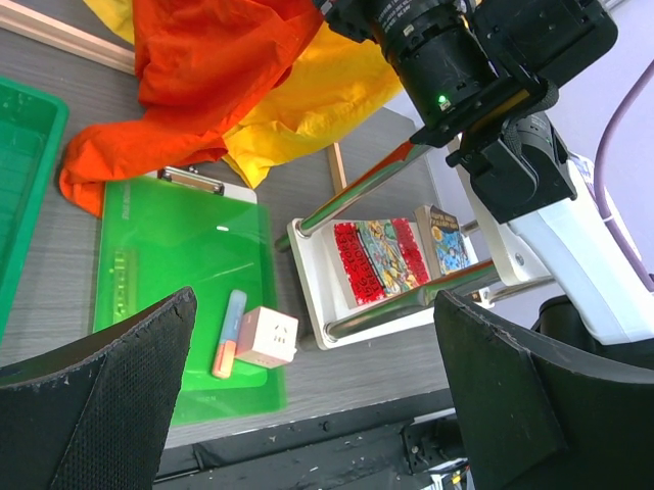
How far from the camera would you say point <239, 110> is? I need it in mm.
393 millimetres

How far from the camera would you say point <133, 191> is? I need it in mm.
517 millimetres

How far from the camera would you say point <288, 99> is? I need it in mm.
612 millimetres

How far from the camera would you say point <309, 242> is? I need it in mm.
602 millimetres

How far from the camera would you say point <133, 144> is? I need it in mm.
433 millimetres

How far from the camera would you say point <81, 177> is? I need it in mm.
452 millimetres

